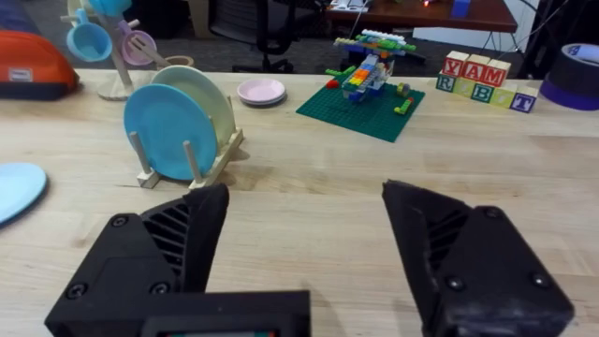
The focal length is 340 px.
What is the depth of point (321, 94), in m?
0.580
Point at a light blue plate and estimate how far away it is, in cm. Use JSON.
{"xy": [21, 174], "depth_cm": 42.2}
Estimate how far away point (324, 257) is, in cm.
33.4
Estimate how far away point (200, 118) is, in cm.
35.9
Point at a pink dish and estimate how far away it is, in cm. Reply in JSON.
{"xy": [258, 90], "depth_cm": 58.1}
